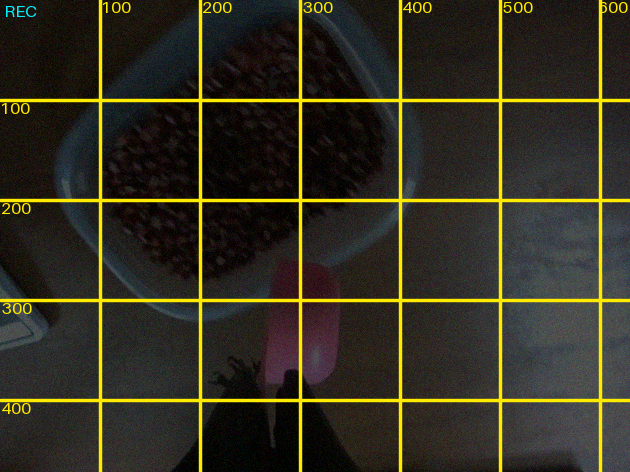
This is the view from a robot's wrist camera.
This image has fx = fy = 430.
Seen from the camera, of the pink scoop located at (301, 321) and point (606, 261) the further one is point (606, 261).
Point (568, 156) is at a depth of 23.7 cm.
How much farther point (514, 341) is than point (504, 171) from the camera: 4.9 cm.
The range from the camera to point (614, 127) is 22.9 cm.
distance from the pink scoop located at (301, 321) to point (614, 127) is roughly 21.1 cm
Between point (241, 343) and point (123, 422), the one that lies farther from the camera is point (123, 422).
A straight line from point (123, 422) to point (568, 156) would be 40.0 cm long.
